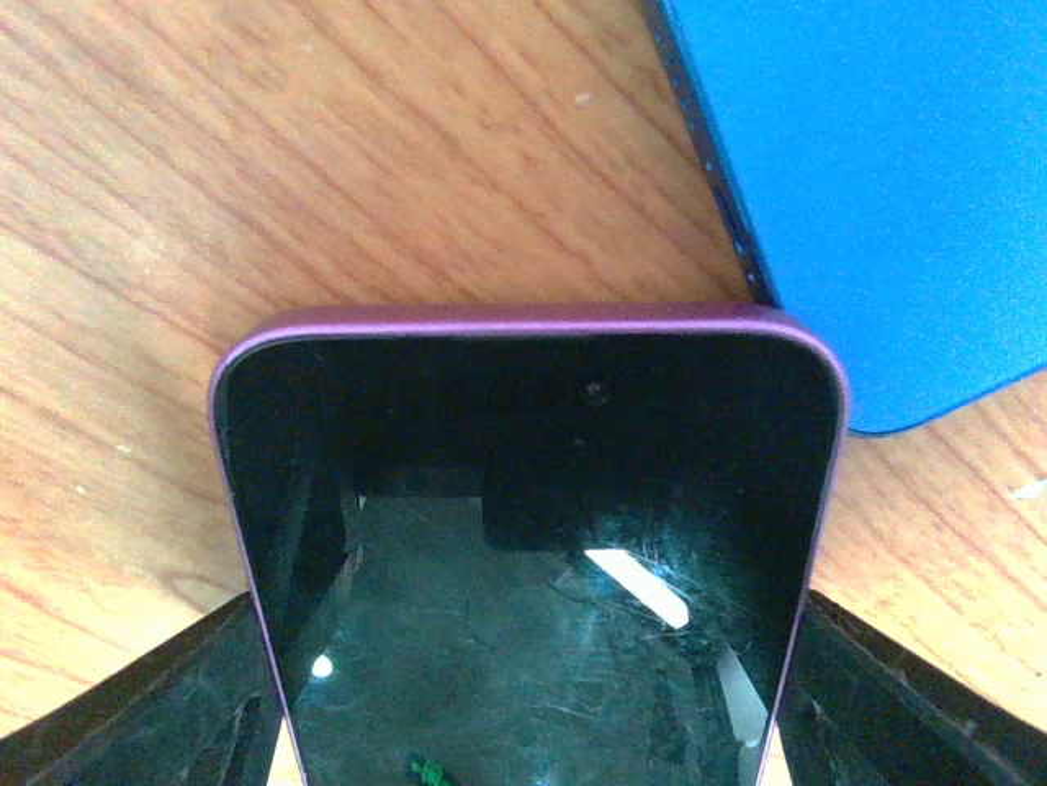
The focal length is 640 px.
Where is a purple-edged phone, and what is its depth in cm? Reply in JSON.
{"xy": [529, 524], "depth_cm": 7.9}
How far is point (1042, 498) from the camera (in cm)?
9.6
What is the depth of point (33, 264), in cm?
7.1
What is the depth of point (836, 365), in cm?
6.9
